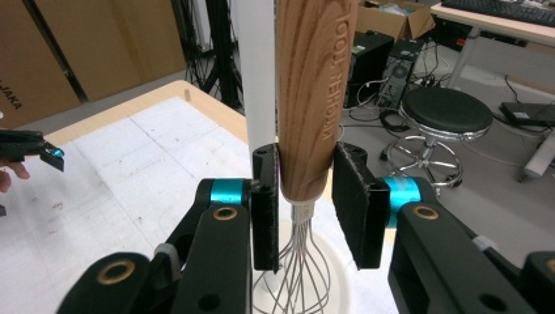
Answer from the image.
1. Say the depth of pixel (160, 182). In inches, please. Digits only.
20.9
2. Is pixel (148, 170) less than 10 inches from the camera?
no
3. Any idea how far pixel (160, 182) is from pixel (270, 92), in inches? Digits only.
17.0
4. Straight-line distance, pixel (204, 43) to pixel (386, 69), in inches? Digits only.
50.5
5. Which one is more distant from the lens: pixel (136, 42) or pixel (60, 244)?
pixel (136, 42)
